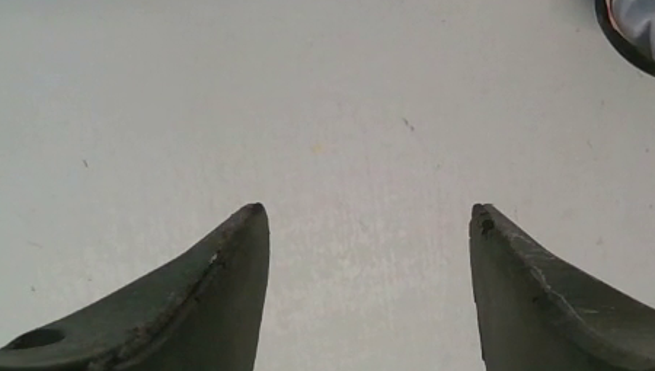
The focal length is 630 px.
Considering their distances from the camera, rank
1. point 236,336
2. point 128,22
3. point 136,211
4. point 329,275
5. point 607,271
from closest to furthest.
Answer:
point 236,336, point 128,22, point 136,211, point 329,275, point 607,271

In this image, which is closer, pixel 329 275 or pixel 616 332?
pixel 616 332

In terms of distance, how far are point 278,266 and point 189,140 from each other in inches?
2.66

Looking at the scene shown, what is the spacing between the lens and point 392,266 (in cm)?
29.2

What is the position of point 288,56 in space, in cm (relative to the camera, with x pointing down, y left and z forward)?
(-5.2, 1.5, 25.0)

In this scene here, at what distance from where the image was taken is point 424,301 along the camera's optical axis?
303 mm

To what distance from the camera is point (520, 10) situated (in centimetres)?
27.5

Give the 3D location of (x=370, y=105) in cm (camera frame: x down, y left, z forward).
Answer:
(-3.5, -1.9, 26.6)

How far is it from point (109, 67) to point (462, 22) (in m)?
0.15

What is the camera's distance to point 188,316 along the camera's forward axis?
0.09 meters

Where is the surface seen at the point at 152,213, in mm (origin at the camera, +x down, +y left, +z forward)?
(10, 68, 252)

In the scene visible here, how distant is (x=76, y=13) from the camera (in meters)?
0.22

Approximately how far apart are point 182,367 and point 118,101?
17.1 centimetres

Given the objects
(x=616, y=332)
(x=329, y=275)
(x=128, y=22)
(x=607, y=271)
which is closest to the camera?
(x=616, y=332)

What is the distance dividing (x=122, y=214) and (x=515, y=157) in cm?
17.8

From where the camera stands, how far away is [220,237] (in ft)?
0.40

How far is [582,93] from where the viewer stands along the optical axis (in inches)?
11.73

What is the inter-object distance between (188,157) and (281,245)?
0.06 m

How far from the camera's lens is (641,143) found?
1.044 feet

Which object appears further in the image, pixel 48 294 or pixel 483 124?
pixel 483 124

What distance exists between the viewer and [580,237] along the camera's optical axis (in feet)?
1.06
